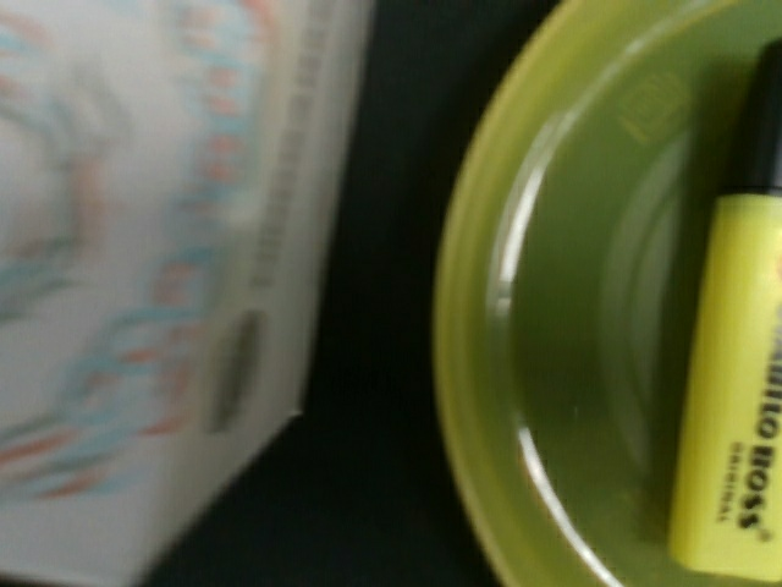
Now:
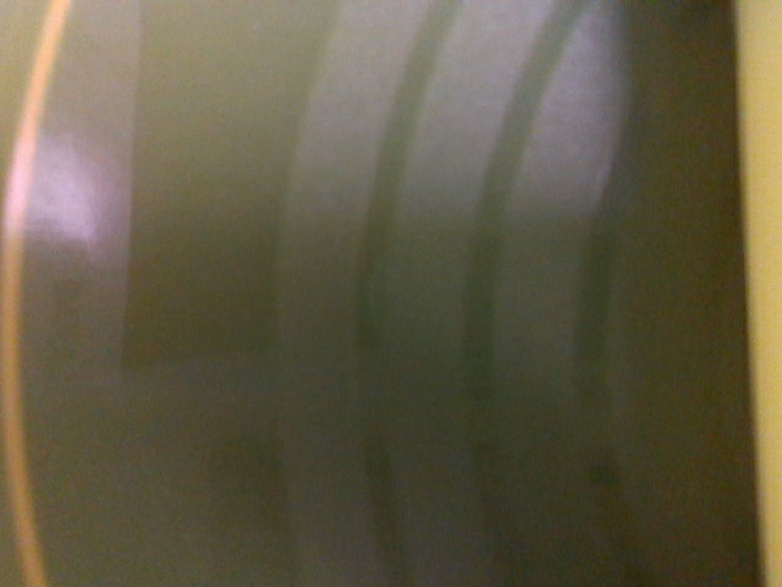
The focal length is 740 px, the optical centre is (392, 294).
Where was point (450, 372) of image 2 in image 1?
[610, 257]
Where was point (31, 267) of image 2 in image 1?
[492, 200]
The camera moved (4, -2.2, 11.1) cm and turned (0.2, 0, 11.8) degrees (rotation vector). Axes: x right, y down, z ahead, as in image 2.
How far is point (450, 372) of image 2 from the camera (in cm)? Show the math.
In image 1: (610, 257)
Lens distortion: small
Corrected for the turn = (610, 257) rotated by (-0.2, 0, -11.8) degrees = (598, 216)
Shift in y = 216 − 372 = -156 px
Pixels from centre = 216 − 294 = -78 px
Depth = (focal length × move down − pixels from centre × move ahead) ÷ shift = (740 × (-2.2) − (-78) × 11.1) ÷ (-156) = (-1628 − (-865.8)) ÷ (-156) = -762.2 ÷ (-156) = 4.9 cm
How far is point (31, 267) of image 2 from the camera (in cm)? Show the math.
In image 1: (492, 200)
Lens distortion: small
Corrected for the turn = (492, 200) rotated by (-0.2, 0, -11.8) degrees = (471, 184)
Shift in x = 471 − 31 = 440 px
Pixels from centre = 471 − 392 = 79 px
Depth = (focal length × move right − pixels from centre × move ahead) ÷ shift = (740 × 4 − 79 × 11.1) ÷ 440 = (2960 − 876.9) ÷ 440 = 2083.1 ÷ 440 = 4.7 cm
